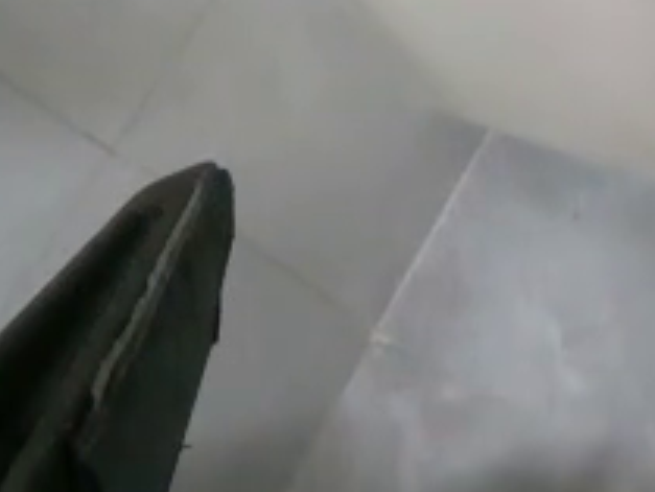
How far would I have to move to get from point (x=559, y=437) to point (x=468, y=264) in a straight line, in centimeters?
Looks like 20.6 centimeters.
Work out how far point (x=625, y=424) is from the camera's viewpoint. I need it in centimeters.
Somewhere near 90.6 centimeters.
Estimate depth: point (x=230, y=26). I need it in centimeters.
Close to 82.7 centimeters.
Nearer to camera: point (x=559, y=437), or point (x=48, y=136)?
point (x=48, y=136)
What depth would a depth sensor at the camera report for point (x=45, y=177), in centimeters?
Depth: 78.8 centimeters.
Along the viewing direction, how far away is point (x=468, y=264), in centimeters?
Roughly 104.9 centimeters from the viewpoint.
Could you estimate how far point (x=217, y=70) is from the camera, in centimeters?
Somewhere near 83.7 centimeters.
